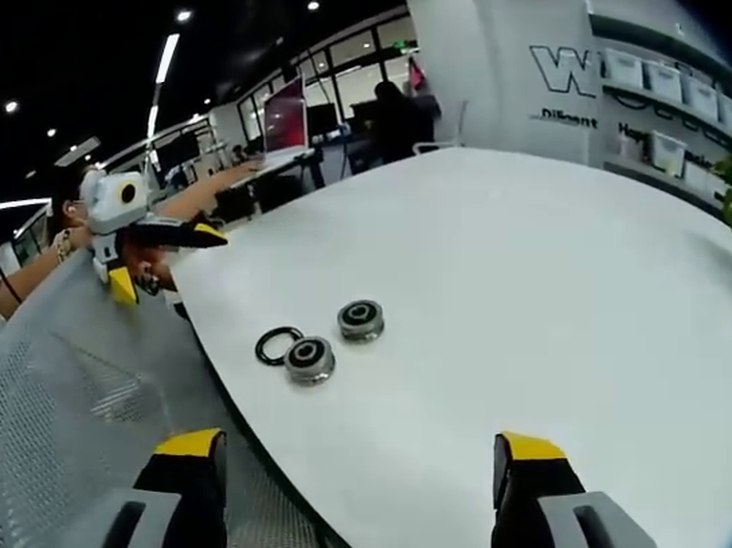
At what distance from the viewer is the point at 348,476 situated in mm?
146

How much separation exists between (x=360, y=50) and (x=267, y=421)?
3837 millimetres

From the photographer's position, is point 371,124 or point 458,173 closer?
point 458,173

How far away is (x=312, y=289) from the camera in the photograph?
13.30 inches

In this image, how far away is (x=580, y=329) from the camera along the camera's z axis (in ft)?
0.671

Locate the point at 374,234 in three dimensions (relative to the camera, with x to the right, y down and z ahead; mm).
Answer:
(13, -62, 441)

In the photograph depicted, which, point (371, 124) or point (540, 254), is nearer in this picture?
point (540, 254)

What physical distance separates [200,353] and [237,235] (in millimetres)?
361

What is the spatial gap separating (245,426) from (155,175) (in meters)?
4.782

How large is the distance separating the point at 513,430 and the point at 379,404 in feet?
0.324

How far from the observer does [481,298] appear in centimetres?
26.8

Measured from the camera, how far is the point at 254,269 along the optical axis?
1.362 feet

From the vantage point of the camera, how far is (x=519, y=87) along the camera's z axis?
1.593 meters

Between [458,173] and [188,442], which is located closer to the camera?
[188,442]

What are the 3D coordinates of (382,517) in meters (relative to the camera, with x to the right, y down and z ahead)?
(0.010, 0.140, 0.119)

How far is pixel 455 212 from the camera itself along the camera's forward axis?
46.7 centimetres

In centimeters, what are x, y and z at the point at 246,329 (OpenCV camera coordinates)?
(-13.3, 6.1, 29.2)

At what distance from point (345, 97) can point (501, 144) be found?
2.268m

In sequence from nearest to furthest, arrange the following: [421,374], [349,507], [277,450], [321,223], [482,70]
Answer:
[349,507], [277,450], [421,374], [321,223], [482,70]

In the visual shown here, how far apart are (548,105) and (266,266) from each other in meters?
2.340

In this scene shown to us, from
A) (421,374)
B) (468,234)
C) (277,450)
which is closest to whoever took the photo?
(277,450)

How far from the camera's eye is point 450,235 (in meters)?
0.394

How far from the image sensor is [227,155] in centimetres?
368.1
